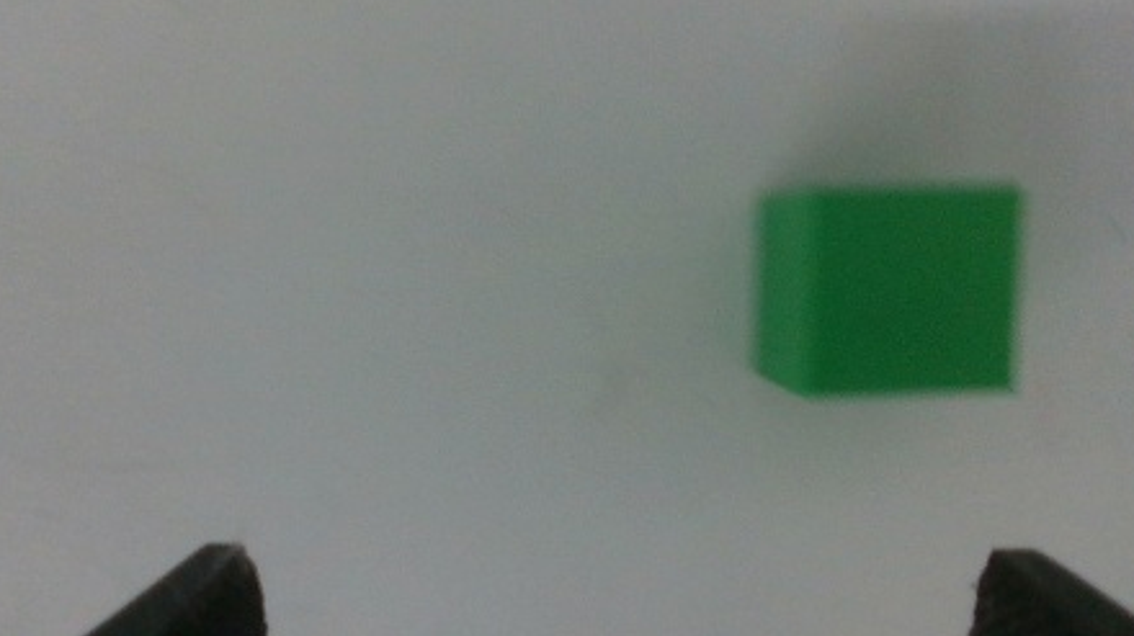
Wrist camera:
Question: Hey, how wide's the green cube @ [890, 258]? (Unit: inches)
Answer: 2.4 inches

